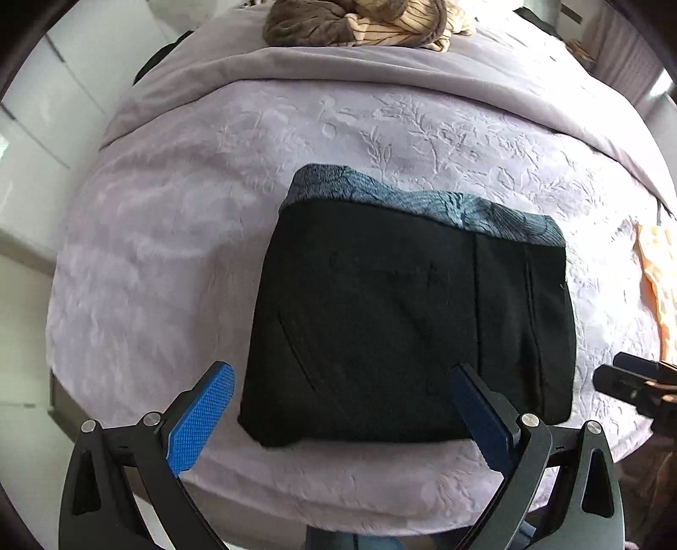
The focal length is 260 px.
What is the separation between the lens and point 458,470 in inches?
6.21

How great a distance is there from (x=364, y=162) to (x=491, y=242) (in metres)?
0.151

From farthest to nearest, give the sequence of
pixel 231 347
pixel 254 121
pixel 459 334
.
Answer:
pixel 254 121 → pixel 231 347 → pixel 459 334

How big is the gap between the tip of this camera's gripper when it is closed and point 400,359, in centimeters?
5.1

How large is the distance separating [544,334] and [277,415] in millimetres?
206

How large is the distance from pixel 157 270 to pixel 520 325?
35.0 centimetres

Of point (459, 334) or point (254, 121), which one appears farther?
point (254, 121)

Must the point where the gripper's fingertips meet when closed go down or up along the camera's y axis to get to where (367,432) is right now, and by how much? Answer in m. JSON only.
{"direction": "down", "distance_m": 0.060}

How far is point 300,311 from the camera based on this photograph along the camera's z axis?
169 mm

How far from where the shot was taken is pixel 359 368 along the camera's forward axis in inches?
6.32

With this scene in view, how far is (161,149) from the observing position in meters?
0.282

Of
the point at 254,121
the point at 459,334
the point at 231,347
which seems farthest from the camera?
the point at 254,121

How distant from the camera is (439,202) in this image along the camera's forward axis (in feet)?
0.581

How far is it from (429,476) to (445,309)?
136mm

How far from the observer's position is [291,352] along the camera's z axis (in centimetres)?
16.6

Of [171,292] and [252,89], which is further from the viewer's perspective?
[252,89]

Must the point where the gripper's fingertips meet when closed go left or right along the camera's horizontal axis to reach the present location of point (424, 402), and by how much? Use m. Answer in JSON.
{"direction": "right", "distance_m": 0.056}

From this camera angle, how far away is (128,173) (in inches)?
10.99

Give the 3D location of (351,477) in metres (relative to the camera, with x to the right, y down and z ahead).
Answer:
(0.009, 0.150, 0.168)

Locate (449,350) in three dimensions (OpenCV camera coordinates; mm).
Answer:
(73, 41, 160)

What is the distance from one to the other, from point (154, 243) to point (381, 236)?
0.257 m

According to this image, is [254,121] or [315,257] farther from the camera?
[254,121]

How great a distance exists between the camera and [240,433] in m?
0.192

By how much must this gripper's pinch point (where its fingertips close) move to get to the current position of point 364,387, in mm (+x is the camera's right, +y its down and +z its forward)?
(16, 28, 28)

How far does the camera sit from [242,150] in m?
0.262

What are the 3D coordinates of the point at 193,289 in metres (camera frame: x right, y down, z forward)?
(-0.145, 0.001, 0.230)

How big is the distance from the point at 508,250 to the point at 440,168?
0.411 feet
